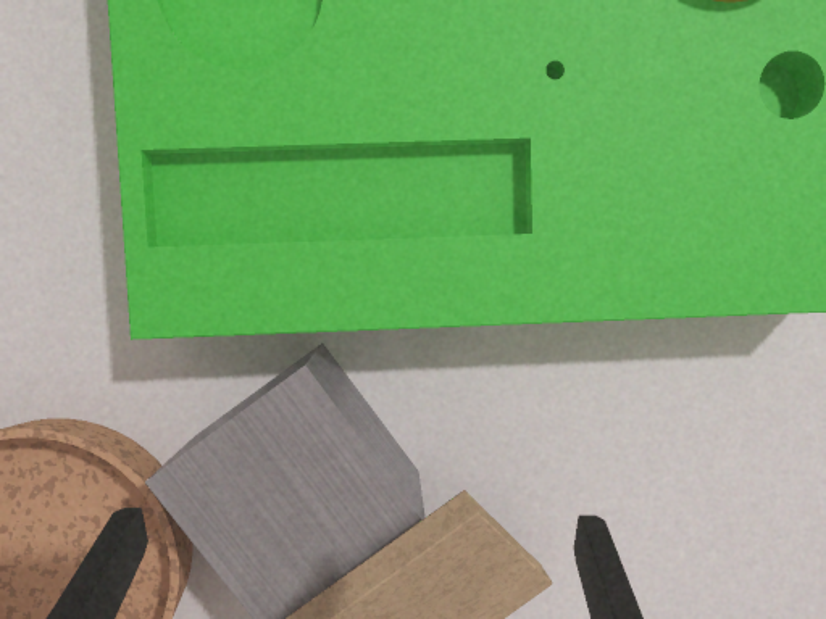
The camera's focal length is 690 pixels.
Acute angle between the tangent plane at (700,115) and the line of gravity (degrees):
90
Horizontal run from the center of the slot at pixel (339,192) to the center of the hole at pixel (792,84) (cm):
12.7
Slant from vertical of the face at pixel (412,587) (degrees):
47
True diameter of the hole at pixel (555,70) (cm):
0.5
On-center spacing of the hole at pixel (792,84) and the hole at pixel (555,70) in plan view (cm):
6.5
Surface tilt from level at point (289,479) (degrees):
0
